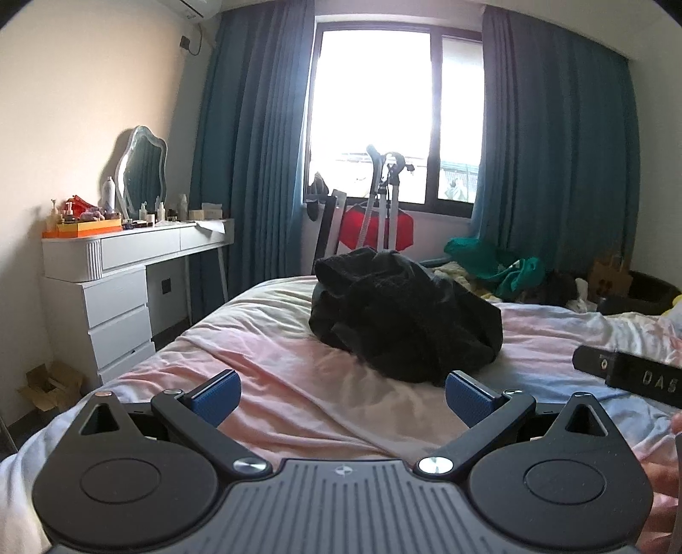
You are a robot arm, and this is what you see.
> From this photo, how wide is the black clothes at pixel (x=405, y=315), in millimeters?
183
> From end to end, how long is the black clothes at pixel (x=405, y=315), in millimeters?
345
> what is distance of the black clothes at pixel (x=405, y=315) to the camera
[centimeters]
48.4
